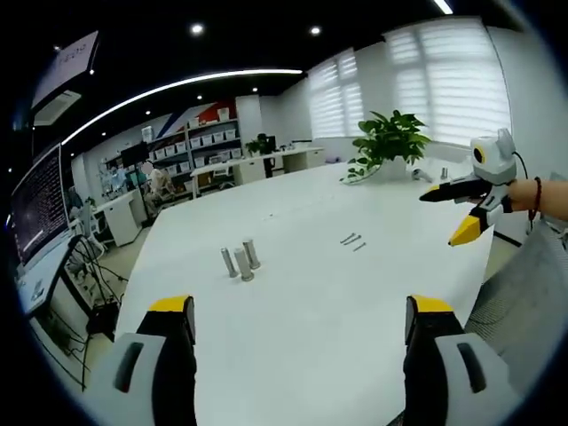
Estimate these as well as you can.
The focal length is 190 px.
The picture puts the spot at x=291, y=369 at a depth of 16.8cm.
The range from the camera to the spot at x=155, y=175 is 326.2cm.
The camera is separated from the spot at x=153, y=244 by 50.7cm.
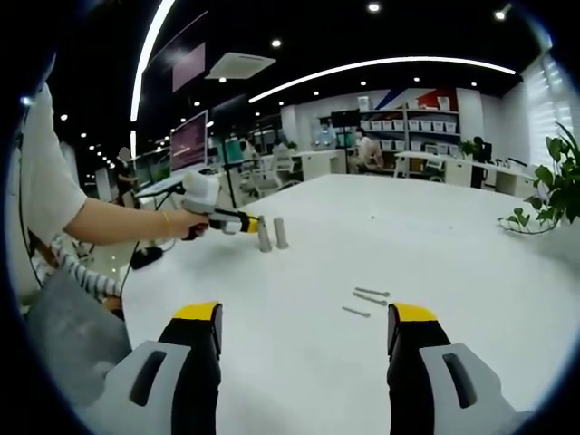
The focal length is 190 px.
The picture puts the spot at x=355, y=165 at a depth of 415.7cm.
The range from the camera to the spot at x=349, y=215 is 52.5cm.
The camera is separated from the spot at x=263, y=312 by 24.1cm.
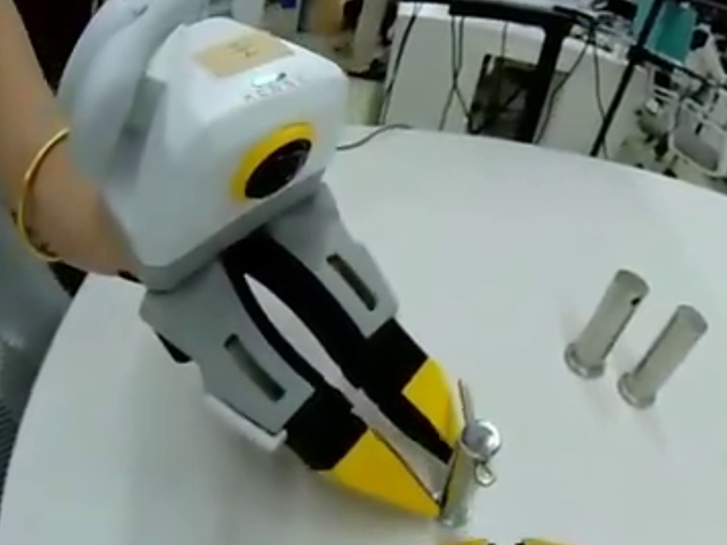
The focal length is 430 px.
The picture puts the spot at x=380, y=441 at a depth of 14.2cm.
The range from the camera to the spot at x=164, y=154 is 9.0cm.
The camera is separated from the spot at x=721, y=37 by 354.0cm.
